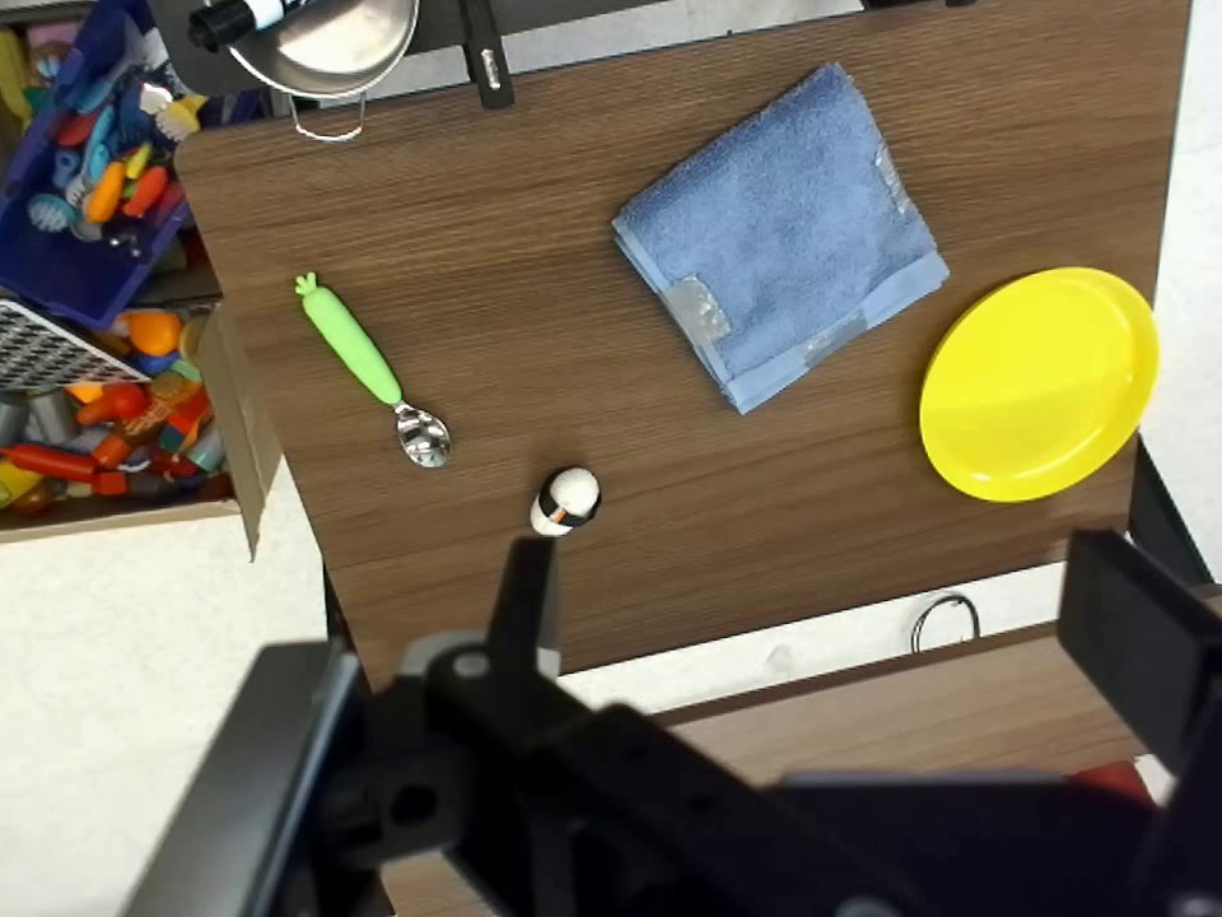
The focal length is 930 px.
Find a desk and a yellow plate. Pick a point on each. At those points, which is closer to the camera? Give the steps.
Desk: pixel (500, 294), depth: about 59.5 cm
Yellow plate: pixel (1040, 383), depth: about 67.8 cm
Compare the depths: 59.5 < 67.8
Answer: desk
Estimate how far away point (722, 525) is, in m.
0.707
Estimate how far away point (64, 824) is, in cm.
162.7
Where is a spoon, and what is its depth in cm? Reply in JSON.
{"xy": [350, 343], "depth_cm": 56.7}
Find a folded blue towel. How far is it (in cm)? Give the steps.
Pixel: (782, 228)
Edges: (673, 318), (894, 167)
Apparent size = sqrt((894 - 673)^2 + (318 - 167)^2) = 268 px
Actual size: about 16.2 cm
Distance = focal length * actual size / apparent size = 930 * 16.2 / 268 = 56.2 cm
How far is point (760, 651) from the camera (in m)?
1.593
